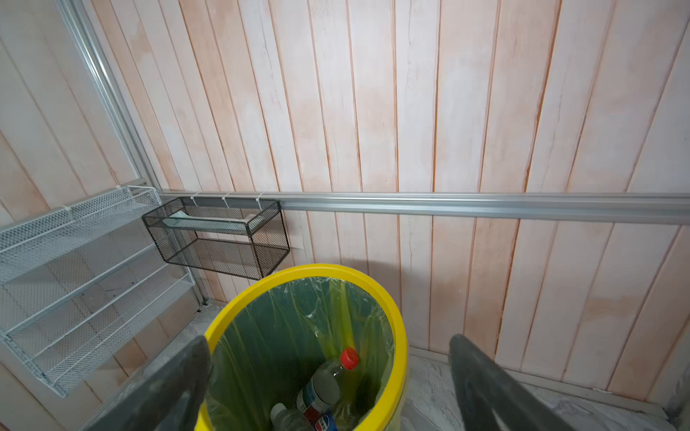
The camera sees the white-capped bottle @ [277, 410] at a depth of 43.0 cm.
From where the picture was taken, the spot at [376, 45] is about 40.2 cm away.
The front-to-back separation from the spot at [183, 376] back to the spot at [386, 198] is 38.9 cm.
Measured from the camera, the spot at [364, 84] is 43.2 cm away.
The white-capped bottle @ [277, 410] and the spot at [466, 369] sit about 46.5 cm from each other.
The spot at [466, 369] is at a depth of 8.6 cm.
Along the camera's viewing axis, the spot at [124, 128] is 64.6 cm out.
